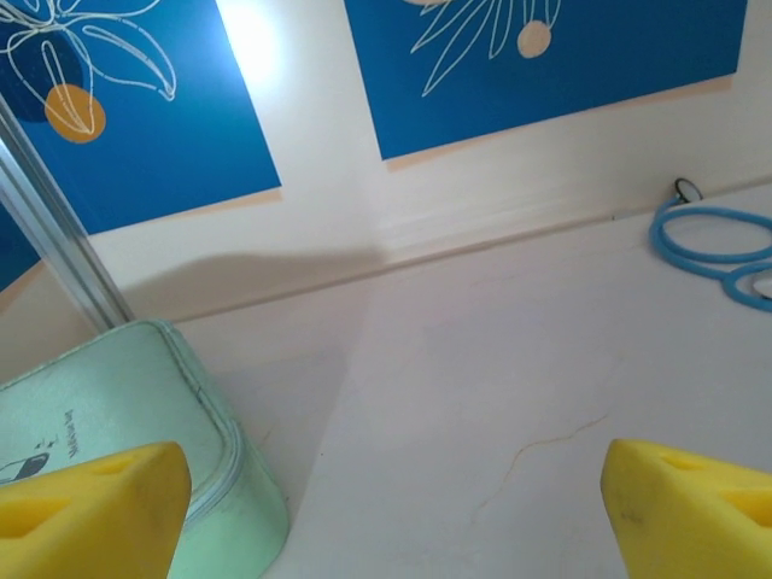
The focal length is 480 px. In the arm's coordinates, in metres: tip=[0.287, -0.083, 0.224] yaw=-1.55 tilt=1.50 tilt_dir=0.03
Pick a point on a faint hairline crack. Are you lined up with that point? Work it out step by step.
Faint hairline crack: pixel (588, 425)
Going straight down, the gripper lands: below the picture
Gap right in the picture ~ 0.103 m
Gap up in the picture ~ 0.182 m
Picture right, in the arm's axes = (cos(yaw), sin(yaw)) = (cos(-1.55), sin(-1.55)) = (0.021, -1.000)
Picture up, in the arm's axes = (-sin(yaw), cos(yaw)) = (1.000, 0.021)
Move = gap right * picture right + gap up * picture up = 0.103 * (0.021, -1.000) + 0.182 * (1.000, 0.021) = (0.184, -0.099) m
New position = tip + move = (0.287, -0.083) + (0.184, -0.099) = (0.471, -0.182) m
Length of the move = sqrt(0.184**2 + (-0.099)**2) = 0.209 m
Lined up (within 0.02 m)? 0.209 >= 0.02, so no
